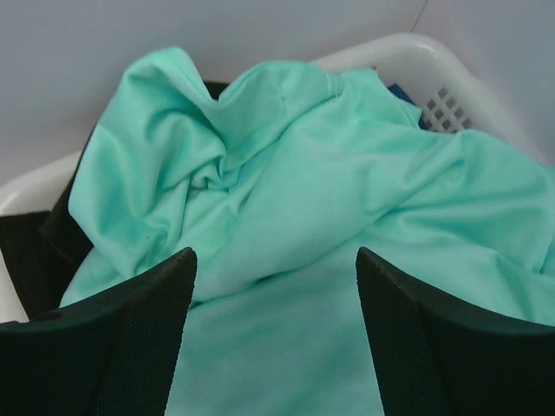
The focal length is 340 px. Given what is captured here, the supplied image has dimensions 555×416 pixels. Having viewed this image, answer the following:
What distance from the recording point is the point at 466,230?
20.5 centimetres

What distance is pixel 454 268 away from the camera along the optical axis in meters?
0.193

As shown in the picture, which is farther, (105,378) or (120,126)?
(120,126)

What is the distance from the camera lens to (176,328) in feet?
0.400

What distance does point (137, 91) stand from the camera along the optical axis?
17.4cm

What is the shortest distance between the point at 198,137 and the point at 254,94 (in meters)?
0.041

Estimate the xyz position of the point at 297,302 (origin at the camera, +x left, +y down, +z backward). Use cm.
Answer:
(-1.0, 4.8, -18.0)

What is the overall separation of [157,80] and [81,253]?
12.5cm

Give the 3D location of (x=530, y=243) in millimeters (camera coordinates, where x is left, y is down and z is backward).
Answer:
(-147, 19, -195)

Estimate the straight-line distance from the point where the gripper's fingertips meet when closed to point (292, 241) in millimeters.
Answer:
27

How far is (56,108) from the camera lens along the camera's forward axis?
0.617 ft

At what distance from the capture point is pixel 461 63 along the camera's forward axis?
0.261 m

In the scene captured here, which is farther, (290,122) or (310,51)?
(310,51)

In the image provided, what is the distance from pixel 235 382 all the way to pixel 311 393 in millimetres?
38

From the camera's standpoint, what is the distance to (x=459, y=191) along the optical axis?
215mm

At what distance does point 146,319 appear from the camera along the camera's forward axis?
0.094 meters

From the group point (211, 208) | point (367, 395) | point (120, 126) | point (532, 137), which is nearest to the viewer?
point (367, 395)

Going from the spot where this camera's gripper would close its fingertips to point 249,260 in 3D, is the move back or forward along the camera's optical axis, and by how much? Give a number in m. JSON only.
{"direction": "forward", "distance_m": 0.023}

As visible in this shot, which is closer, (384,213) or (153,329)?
(153,329)

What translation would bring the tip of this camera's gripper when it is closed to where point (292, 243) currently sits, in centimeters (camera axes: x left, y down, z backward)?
(-0.9, -0.3, -2.5)

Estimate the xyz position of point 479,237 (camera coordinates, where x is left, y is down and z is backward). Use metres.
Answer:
(-0.123, 0.015, -0.206)

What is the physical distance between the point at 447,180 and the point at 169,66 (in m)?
0.178

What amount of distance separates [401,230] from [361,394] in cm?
9.2

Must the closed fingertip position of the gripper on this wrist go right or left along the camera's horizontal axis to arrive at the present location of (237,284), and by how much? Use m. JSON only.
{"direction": "left", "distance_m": 0.020}

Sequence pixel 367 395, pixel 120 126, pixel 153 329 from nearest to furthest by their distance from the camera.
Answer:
1. pixel 153 329
2. pixel 367 395
3. pixel 120 126

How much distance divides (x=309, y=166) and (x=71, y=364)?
15.2 centimetres

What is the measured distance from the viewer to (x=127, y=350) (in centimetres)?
8.4
